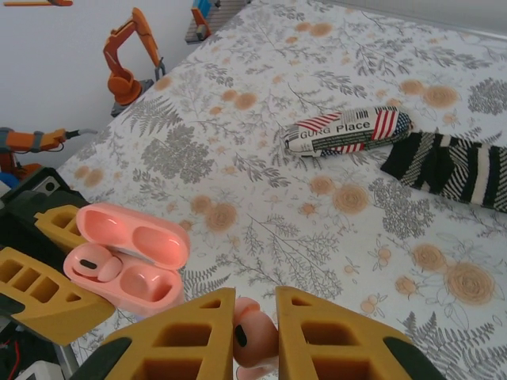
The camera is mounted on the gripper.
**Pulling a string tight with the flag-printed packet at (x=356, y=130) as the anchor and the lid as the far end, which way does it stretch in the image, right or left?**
Left.

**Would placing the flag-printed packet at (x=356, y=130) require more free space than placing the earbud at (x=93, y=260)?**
Yes.

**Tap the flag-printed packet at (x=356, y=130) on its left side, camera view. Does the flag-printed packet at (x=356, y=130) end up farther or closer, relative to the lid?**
Farther.

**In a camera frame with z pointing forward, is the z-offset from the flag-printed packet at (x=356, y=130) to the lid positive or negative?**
Negative.

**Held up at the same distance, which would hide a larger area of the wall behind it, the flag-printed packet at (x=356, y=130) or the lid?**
The flag-printed packet.

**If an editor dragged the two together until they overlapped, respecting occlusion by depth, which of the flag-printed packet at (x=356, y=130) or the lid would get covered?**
The flag-printed packet.

